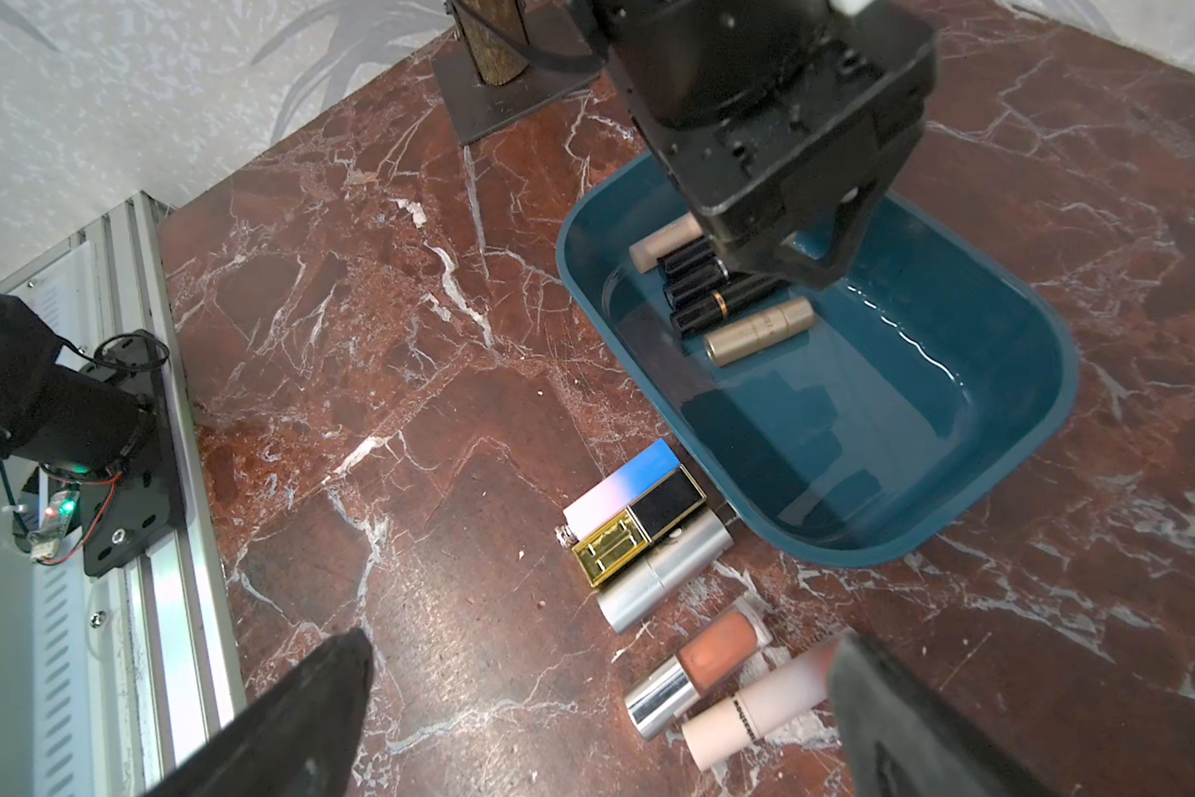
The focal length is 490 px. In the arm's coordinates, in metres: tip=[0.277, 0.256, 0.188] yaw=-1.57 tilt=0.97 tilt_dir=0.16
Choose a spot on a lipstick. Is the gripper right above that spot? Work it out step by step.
Lipstick: at (735, 636)
Spot straight below the gripper: (673, 657)
Offset right in the image ~ 0.030 m
Offset up in the image ~ 0.009 m
Image right, in the arm's axes = (cos(yaw), sin(yaw)) = (cos(-1.57), sin(-1.57)) = (0.001, -1.000)
Image up, in the arm's axes = (-sin(yaw), cos(yaw)) = (1.000, 0.001)
Move = offset right * image right + offset up * image up = 0.030 * (0.001, -1.000) + 0.009 * (1.000, 0.001) = (0.009, -0.030) m
New position = tip + move = (0.277, 0.256) + (0.009, -0.030) = (0.286, 0.226) m
Distance to move = sqrt(0.009**2 + (-0.030)**2) = 0.031 m
Lined up (within 0.02 m)? 0.031 >= 0.02, so no
